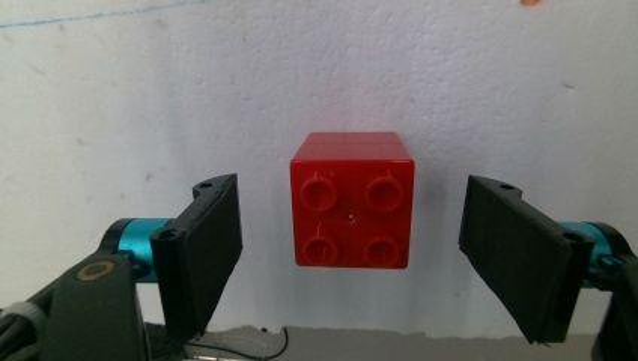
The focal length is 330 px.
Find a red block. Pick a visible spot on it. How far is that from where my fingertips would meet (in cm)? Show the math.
Where the fingertips would meet: at (347, 202), depth: about 11.4 cm
Red block: at (352, 200), depth: about 8.1 cm
Ahead = object depth - fingertip depth = 8.1 - 11.4 = -3.3 cm
Right of the fingertips: about -0.1 cm
Down from the fingertips: about -0.2 cm
Total distance = sqrt(ahead^2 + right^2 + down^2) = sqrt((-3.3)^2 + (-0.1)^2 + (-0.2)^2) = 3.3 cm
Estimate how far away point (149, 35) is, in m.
0.111
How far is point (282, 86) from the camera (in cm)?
11.2
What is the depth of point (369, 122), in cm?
11.3
